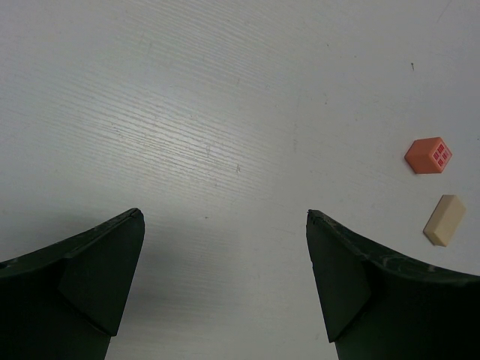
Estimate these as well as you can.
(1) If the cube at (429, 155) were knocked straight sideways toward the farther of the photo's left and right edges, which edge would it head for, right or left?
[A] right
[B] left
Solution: B
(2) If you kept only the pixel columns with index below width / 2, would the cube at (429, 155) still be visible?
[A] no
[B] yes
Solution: A
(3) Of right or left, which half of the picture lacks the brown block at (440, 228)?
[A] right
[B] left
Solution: B
